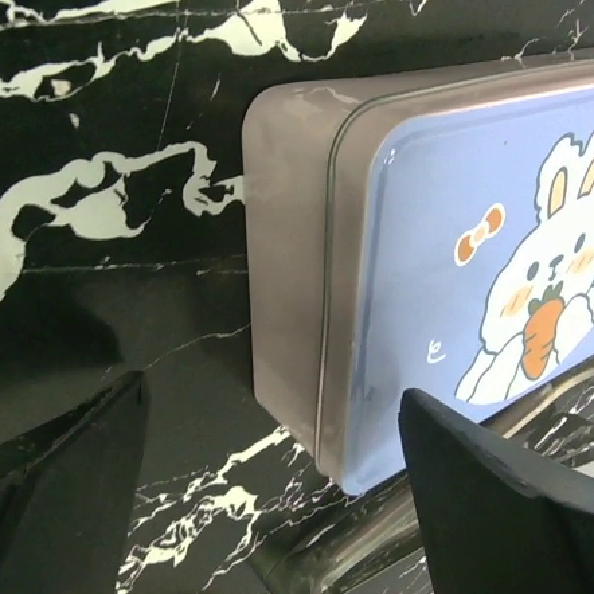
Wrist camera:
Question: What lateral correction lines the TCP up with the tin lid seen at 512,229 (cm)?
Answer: 7 centimetres right.

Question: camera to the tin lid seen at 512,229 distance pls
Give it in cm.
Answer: About 15 centimetres.

